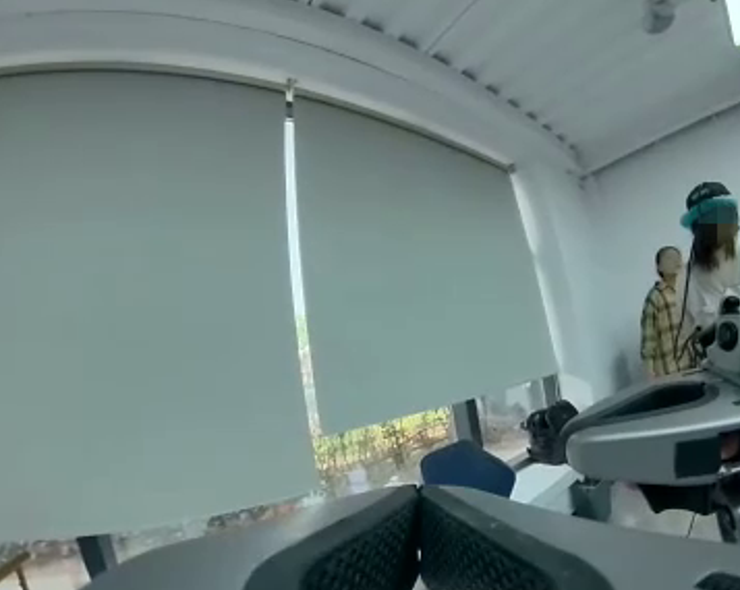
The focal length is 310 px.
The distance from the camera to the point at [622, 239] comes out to 2.79 metres.
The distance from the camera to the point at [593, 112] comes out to 2.93 metres.
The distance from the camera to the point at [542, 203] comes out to 2.48 metres.
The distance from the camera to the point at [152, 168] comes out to 1.26 metres.
